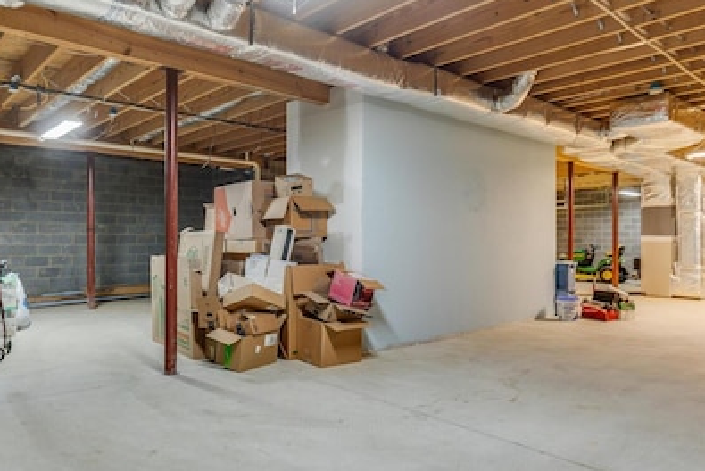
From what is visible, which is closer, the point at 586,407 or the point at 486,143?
the point at 586,407

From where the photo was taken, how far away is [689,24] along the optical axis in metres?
4.04

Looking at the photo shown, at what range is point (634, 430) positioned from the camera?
114 inches

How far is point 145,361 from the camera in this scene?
4.32 meters

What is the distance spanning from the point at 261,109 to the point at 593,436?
4.95 meters

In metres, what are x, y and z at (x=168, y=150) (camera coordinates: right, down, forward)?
(-1.45, -0.66, 4.06)

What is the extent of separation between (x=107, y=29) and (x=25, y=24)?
0.51 metres

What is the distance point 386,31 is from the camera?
13.1 feet

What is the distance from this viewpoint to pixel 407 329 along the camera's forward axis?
510 cm

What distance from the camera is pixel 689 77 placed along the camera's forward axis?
16.8ft

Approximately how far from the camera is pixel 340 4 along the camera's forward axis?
3.63 m

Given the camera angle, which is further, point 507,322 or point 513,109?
point 507,322

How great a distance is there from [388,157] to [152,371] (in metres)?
2.75

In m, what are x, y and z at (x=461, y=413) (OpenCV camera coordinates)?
(0.64, 1.06, 3.15)

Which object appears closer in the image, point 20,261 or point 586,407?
point 586,407

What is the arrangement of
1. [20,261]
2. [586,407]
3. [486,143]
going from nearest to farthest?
[586,407]
[486,143]
[20,261]

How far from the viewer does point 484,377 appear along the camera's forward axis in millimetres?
3975

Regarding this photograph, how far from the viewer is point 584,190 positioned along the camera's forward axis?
14.3 m

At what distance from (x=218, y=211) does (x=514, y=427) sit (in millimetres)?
3495

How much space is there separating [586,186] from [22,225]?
11764mm

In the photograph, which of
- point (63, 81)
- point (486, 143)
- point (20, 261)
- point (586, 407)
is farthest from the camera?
point (20, 261)

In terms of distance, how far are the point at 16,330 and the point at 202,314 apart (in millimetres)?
2777

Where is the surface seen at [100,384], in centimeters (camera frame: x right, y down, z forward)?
(-179, 106, 363)
